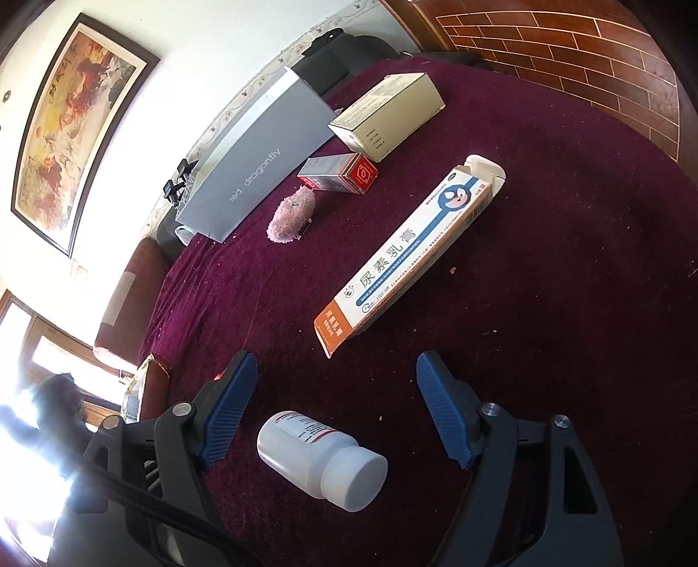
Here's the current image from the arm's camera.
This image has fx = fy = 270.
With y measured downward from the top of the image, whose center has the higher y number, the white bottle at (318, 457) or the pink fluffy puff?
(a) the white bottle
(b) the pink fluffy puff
a
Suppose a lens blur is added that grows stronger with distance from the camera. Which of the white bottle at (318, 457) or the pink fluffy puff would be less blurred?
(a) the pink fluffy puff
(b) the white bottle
b
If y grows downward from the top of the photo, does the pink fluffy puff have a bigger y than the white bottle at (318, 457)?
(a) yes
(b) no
b
